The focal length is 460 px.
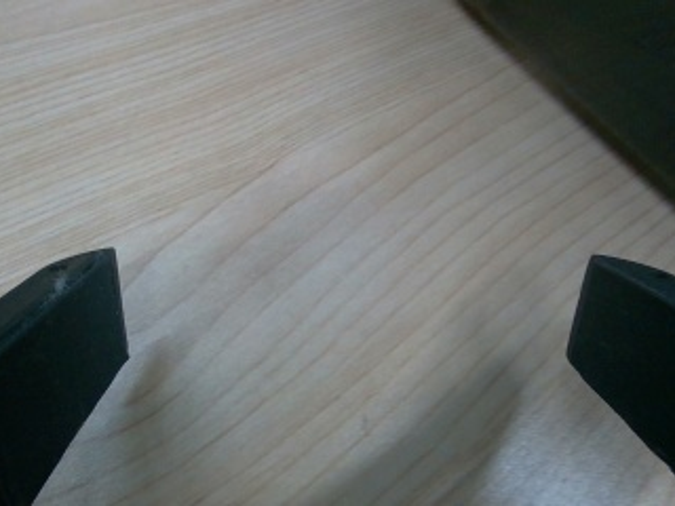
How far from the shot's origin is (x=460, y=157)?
14.1cm

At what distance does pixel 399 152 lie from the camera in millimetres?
139

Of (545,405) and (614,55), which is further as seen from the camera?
(614,55)

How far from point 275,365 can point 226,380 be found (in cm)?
1.1

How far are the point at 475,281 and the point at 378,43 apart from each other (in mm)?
92

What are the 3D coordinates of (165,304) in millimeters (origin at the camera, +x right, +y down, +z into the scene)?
(-42, 13, 108)

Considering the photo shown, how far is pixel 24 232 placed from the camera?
0.11m

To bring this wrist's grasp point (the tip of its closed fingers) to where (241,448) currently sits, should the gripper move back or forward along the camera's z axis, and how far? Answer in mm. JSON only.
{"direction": "back", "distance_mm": 18}

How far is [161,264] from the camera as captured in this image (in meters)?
0.11

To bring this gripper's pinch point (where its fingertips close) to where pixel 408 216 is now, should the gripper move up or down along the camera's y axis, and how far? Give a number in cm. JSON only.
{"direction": "up", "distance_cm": 1.8}

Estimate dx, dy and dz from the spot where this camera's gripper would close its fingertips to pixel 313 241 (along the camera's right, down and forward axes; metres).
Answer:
(-0.008, -0.011, 0.007)

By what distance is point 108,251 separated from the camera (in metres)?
0.08

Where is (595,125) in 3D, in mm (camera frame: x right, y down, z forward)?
(83, -41, 154)

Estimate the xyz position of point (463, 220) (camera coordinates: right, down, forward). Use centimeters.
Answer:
(3.5, -0.9, 13.0)

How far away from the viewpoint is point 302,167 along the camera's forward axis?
0.13 metres

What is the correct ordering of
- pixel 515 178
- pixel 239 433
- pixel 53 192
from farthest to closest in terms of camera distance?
pixel 515 178 → pixel 53 192 → pixel 239 433

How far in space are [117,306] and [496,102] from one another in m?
0.13

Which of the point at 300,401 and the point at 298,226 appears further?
the point at 298,226

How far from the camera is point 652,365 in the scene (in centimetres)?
7.6

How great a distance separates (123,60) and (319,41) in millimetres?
66

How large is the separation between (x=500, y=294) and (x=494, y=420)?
3.2 cm

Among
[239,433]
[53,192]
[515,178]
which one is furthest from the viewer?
[515,178]

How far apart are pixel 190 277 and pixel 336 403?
4.7 centimetres

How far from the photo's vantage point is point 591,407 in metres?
0.11

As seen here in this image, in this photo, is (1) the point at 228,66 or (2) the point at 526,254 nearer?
(2) the point at 526,254

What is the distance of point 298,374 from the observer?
10.5cm

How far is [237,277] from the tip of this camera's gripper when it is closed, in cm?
2.6
